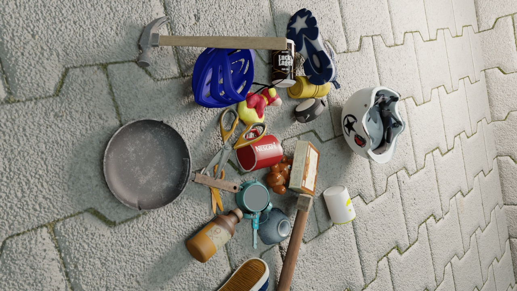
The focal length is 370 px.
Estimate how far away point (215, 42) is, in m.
0.812
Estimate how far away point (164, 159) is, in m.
0.847
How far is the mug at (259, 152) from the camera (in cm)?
101.0
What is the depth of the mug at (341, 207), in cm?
122.8
